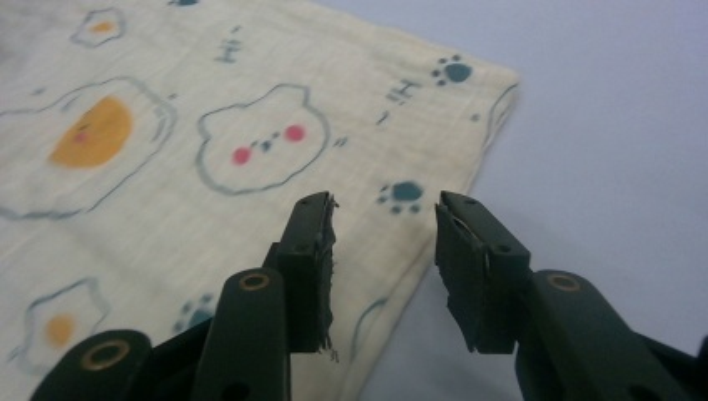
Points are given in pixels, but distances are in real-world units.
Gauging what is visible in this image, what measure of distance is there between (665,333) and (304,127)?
13.9 cm

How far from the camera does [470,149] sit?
5.51 inches

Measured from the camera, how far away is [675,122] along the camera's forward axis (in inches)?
5.49

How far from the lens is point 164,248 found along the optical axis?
0.13m

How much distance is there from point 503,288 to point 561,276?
0.01 metres

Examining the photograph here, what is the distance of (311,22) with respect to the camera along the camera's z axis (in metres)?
0.18

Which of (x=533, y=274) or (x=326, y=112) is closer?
(x=533, y=274)

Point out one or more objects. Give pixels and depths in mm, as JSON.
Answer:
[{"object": "cloth", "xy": [169, 191], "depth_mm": 142}]

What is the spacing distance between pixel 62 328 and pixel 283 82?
0.12 metres

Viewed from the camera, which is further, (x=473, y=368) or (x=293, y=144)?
(x=293, y=144)

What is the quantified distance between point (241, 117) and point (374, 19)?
3.30 inches

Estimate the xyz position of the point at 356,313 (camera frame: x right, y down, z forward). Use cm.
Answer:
(0.1, 3.6, 11.4)

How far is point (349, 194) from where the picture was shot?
0.14 m

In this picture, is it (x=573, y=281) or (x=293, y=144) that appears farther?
(x=293, y=144)

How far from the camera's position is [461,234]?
8.1 centimetres

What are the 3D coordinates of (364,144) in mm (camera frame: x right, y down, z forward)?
(5, -22, 145)

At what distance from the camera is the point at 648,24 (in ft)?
0.54

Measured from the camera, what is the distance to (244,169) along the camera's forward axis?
0.471 feet
